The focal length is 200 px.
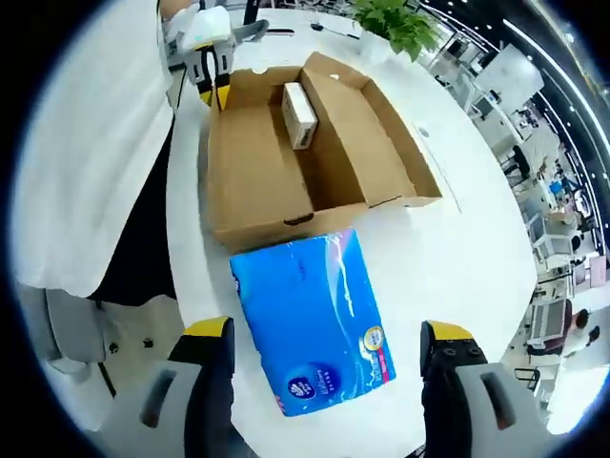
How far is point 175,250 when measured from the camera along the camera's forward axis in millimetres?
218

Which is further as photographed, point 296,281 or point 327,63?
point 327,63

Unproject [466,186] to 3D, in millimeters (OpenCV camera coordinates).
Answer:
(404, -131, 442)

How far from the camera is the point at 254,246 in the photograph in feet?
0.73

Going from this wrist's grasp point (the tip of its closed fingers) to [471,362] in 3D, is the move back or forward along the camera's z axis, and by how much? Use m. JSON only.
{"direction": "back", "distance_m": 0.074}

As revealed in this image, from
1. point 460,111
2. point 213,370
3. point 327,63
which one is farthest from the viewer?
point 460,111

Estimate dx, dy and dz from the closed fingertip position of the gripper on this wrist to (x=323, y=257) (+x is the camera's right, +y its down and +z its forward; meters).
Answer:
(-0.010, -0.039, 0.013)

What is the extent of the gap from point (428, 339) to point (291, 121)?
327 mm

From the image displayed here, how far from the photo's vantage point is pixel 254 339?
119mm

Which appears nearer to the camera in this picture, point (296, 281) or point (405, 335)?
point (296, 281)

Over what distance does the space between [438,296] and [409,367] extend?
138 millimetres

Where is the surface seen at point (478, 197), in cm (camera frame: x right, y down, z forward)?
(46.6, -10.8, 45.3)

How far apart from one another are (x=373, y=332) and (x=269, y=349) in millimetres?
75

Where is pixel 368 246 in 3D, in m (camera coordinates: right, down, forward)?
(0.071, 0.019, 0.297)

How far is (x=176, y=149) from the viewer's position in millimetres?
257

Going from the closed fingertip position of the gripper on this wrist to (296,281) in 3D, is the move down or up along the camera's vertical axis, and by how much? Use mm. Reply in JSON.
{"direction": "up", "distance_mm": 23}

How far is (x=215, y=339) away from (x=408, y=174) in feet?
1.12

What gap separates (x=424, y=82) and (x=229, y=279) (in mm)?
1084

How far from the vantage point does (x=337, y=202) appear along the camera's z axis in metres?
0.26

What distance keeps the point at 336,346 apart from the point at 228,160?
287mm

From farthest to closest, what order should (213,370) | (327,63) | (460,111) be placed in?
(460,111)
(327,63)
(213,370)

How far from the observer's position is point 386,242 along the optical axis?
0.31 m

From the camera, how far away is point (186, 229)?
23.0 centimetres

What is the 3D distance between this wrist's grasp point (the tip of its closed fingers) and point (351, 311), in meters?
0.01

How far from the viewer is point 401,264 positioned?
30.4 cm

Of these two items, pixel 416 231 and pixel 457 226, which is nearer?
pixel 416 231

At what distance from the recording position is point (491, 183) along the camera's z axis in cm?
52.3
